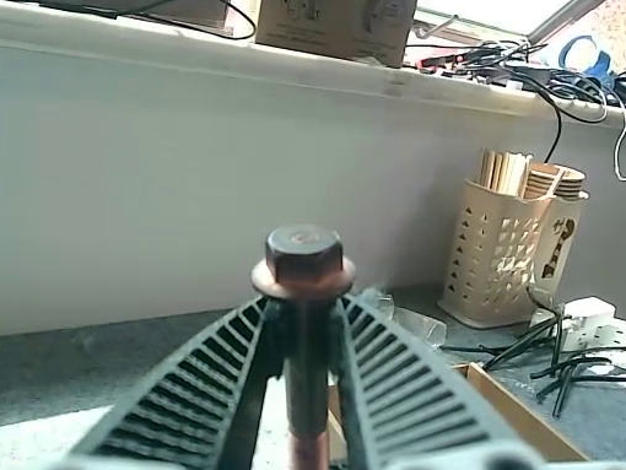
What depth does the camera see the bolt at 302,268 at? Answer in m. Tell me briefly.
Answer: The z-distance from the camera to the bolt at 302,268 is 0.11 metres.
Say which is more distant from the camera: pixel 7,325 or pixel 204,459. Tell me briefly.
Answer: Given pixel 7,325 and pixel 204,459, the farther one from the lens is pixel 7,325.
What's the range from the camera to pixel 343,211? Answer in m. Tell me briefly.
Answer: Pixel 343,211 is at a depth of 0.62 metres.
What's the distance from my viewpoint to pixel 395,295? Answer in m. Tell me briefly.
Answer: Looking through the camera, pixel 395,295 is about 0.69 metres away.
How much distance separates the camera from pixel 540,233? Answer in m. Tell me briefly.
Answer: The distance between the lens and pixel 540,233 is 0.64 metres.
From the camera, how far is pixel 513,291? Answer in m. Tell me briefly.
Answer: Relative to the camera, pixel 513,291 sits at a depth of 0.64 metres.
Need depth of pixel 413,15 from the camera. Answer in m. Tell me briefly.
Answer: The z-distance from the camera to pixel 413,15 is 0.61 metres.
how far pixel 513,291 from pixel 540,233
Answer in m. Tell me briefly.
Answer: Going straight from pixel 513,291 to pixel 540,233 covers 0.07 metres.
